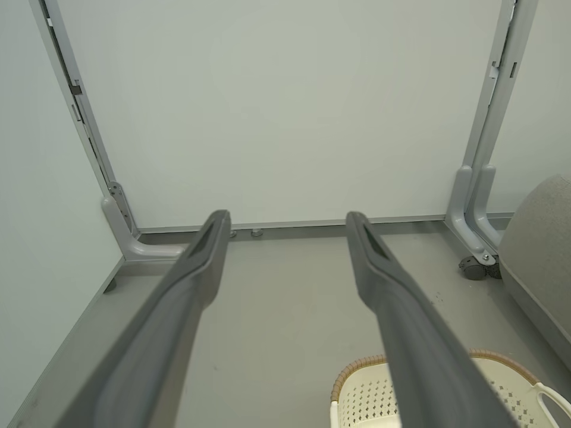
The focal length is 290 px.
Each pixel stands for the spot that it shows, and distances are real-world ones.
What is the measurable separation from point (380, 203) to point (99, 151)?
0.781 metres

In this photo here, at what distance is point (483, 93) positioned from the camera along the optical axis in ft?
2.294

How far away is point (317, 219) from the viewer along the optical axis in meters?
0.880

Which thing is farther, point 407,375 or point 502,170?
point 502,170

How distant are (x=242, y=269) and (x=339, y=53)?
0.603 meters

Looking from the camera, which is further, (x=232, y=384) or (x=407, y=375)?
(x=232, y=384)

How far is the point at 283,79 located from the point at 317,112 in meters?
0.113

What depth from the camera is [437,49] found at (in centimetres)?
64.3

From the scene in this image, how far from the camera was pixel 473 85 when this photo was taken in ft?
2.256

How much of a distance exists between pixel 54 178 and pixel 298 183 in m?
0.556

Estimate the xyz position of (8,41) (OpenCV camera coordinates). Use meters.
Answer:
(-0.451, -0.282, 0.430)

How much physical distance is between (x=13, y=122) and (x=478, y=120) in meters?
0.988

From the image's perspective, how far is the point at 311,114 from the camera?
2.339 ft

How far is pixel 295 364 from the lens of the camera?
23.50 inches

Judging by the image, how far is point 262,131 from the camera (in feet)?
2.403

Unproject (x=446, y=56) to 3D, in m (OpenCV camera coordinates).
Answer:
(0.369, -0.361, 0.652)

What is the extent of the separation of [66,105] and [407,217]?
0.906m

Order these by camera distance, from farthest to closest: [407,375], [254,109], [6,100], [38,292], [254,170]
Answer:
[254,170], [254,109], [38,292], [6,100], [407,375]

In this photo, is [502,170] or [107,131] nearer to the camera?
[107,131]

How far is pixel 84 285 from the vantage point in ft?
2.030

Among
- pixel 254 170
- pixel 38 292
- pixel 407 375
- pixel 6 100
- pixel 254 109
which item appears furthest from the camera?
pixel 254 170

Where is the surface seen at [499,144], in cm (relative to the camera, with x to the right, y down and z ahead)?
(57.2, -18.7, 76.9)

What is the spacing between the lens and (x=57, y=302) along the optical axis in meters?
0.540
